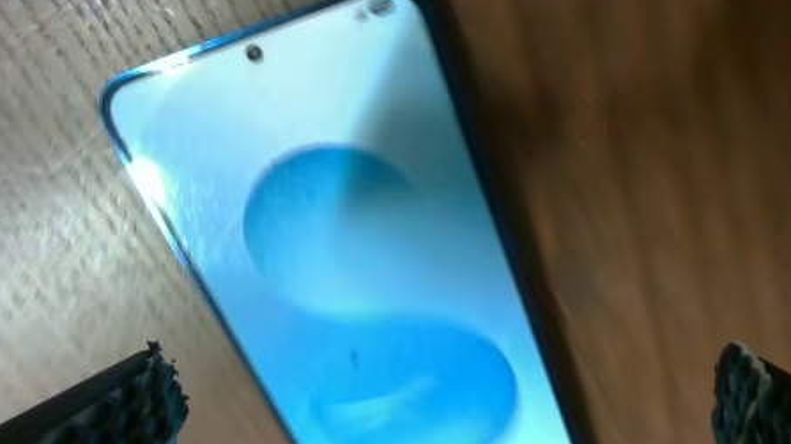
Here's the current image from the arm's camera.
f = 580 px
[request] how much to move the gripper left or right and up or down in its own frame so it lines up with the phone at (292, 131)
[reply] Move 35 mm to the left and 27 mm up.
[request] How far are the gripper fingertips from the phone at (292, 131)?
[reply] 66 mm, roughly.
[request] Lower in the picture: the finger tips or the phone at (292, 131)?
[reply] In the picture, the finger tips appear lower than the phone at (292, 131).
